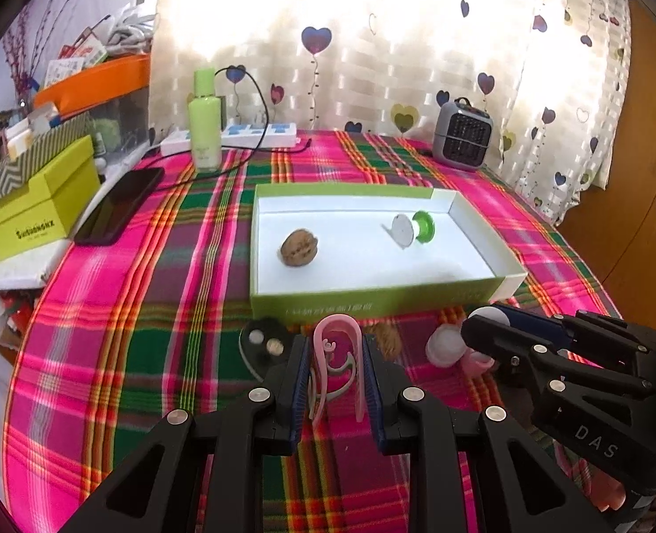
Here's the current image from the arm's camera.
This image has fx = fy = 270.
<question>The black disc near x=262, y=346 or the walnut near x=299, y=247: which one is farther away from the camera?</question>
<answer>walnut</answer>
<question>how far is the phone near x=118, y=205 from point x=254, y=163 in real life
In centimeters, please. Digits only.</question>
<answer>20.6</answer>
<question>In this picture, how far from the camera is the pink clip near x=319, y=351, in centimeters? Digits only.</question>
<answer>11.2</answer>
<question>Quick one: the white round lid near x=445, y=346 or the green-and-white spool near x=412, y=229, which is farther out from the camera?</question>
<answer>green-and-white spool</answer>
